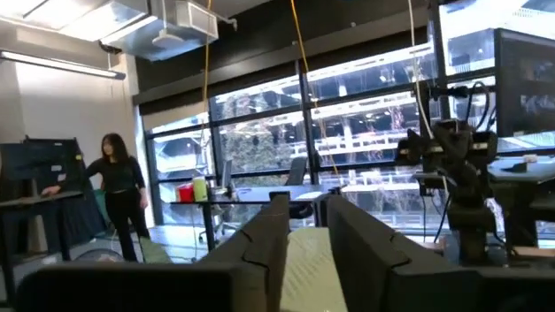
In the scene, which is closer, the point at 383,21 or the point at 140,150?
the point at 383,21

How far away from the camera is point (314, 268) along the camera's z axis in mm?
450

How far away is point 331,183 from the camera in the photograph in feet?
11.93

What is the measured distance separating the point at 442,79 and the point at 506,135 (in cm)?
237.2

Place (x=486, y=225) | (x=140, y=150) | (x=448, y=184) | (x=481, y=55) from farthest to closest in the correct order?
(x=140, y=150) > (x=481, y=55) > (x=448, y=184) > (x=486, y=225)

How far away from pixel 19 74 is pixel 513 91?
16.525 feet

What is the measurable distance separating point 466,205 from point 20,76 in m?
4.97

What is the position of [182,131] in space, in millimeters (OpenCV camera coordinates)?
(-1492, -390, 4532)

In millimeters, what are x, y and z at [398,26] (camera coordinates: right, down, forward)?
(1323, -1409, 3098)

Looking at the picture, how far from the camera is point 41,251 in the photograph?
319.0 cm

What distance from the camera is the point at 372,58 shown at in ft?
10.94

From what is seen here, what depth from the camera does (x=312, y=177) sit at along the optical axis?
3.72 m

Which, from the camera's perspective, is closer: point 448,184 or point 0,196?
point 448,184

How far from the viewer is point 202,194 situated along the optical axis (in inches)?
103.84

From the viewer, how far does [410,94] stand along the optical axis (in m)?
3.20

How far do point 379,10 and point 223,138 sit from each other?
8.562ft

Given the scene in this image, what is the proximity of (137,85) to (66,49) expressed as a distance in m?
1.03

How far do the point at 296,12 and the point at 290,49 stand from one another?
0.45 m

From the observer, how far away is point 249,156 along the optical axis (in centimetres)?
410.3

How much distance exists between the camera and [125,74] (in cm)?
461.4

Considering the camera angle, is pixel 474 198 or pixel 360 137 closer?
pixel 474 198

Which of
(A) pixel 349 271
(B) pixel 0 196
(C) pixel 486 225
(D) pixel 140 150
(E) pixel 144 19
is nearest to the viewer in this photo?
(A) pixel 349 271

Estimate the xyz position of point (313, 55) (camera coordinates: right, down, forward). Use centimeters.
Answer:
(45.8, -127.1, 360.8)
